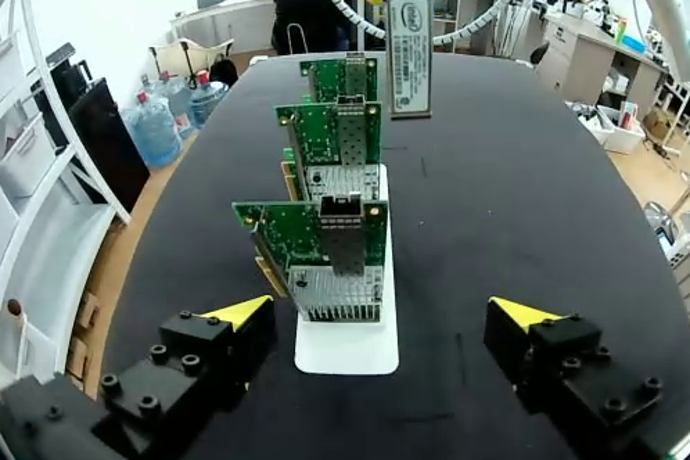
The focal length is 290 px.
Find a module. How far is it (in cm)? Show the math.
Location: (333, 136)
Endpoints: (290, 148), (381, 147)
Size in the image = √((381 - 290)² + (148 - 147)²) = 91 px
Physical size ≈ 5.7 cm
Distance from the camera = focal length × physical size / size in the image = 290 × 5.7 / 91 = 18.2 cm
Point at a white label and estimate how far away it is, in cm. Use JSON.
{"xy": [410, 14], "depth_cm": 7.0}
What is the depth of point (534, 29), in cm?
175.5
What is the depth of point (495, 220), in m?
0.297
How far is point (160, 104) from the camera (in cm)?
129.4
